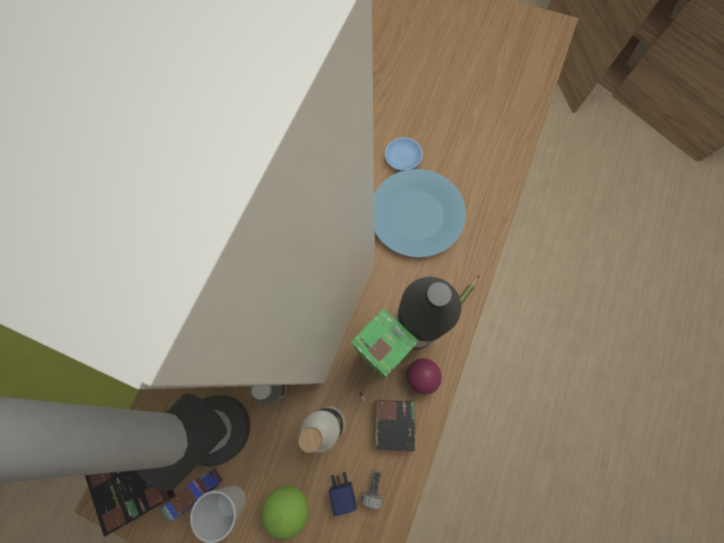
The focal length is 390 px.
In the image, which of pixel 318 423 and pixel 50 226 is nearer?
pixel 50 226

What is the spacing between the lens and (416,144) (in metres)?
0.886

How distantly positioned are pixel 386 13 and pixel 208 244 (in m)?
1.062

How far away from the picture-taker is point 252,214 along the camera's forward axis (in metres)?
0.208

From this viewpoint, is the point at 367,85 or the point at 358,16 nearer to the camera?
the point at 358,16

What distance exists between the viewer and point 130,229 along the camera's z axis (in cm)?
19.8

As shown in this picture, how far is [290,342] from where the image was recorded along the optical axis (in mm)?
389

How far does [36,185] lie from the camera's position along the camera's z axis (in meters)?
0.207

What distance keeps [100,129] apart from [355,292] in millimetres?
523

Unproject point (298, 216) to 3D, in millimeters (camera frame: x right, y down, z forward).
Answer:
(-46, -39, 277)

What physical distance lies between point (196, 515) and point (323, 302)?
0.464m

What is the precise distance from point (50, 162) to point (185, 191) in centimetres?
7.9

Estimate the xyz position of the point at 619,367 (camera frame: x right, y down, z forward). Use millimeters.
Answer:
(906, 339, 1365)

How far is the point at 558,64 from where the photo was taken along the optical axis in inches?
37.39

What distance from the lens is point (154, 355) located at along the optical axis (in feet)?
0.589

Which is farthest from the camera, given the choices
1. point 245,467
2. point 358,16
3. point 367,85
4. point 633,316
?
point 633,316

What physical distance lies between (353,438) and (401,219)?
1.497 feet

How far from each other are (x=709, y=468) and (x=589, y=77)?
143.7cm

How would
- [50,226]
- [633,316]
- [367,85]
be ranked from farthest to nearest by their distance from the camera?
[633,316] → [367,85] → [50,226]

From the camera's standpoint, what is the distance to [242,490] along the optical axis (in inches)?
28.14

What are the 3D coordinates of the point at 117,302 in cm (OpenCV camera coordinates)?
(-11.8, 1.5, 18.8)

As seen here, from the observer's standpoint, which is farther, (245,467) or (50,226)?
(245,467)

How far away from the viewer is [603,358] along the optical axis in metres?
1.375
